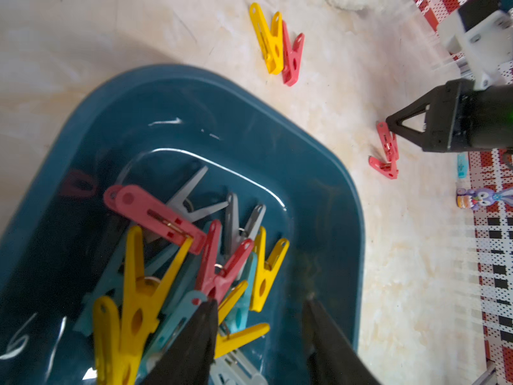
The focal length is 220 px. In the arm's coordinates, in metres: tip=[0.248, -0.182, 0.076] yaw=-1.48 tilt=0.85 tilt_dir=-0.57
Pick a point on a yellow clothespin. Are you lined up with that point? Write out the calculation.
Yellow clothespin: at (269, 38)
Spot straight below the gripper: (221, 292)
Error right in the image ≈ 0.045 m
Error up in the image ≈ 0.188 m
Image right, in the arm's axes = (cos(yaw), sin(yaw)) = (cos(-1.48), sin(-1.48)) = (0.091, -0.996)
Image up, in the arm's axes = (-sin(yaw), cos(yaw)) = (0.996, 0.091)
Move = error right * image right + error up * image up = 0.045 * (0.091, -0.996) + 0.188 * (0.996, 0.091) = (0.191, -0.028) m
New position = tip + move = (0.248, -0.182) + (0.191, -0.028) = (0.439, -0.210) m
Distance to move = sqrt(0.191^2 + (-0.028)^2) = 0.193 m
Lined up (within 0.02 m)? 0.193 >= 0.02, so no
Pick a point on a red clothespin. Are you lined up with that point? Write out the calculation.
Red clothespin: at (130, 201)
Spot straight below the gripper: (221, 292)
Error right in the image ≈ -0.050 m
Error up in the image ≈ 0.046 m
Image right, in the arm's axes = (cos(yaw), sin(yaw)) = (cos(-1.48), sin(-1.48)) = (0.091, -0.996)
Image up, in the arm's axes = (-sin(yaw), cos(yaw)) = (0.996, 0.091)
Move = error right * image right + error up * image up = -0.050 * (0.091, -0.996) + 0.046 * (0.996, 0.091) = (0.041, 0.054) m
New position = tip + move = (0.248, -0.182) + (0.041, 0.054) = (0.289, -0.128) m
Distance to move = sqrt(0.041^2 + 0.054^2) = 0.068 m
Lined up (within 0.02 m)? 0.068 >= 0.02, so no
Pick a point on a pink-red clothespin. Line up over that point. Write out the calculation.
Pink-red clothespin: at (292, 52)
Spot straight below the gripper: (221, 292)
Error right in the image ≈ 0.072 m
Error up in the image ≈ 0.186 m
Image right, in the arm's axes = (cos(yaw), sin(yaw)) = (cos(-1.48), sin(-1.48)) = (0.091, -0.996)
Image up, in the arm's axes = (-sin(yaw), cos(yaw)) = (0.996, 0.091)
Move = error right * image right + error up * image up = 0.072 * (0.091, -0.996) + 0.186 * (0.996, 0.091) = (0.192, -0.055) m
New position = tip + move = (0.248, -0.182) + (0.192, -0.055) = (0.440, -0.237) m
Distance to move = sqrt(0.192^2 + (-0.055)^2) = 0.200 m
Lined up to begin with (within 0.02 m)? 0.200 >= 0.02, so no
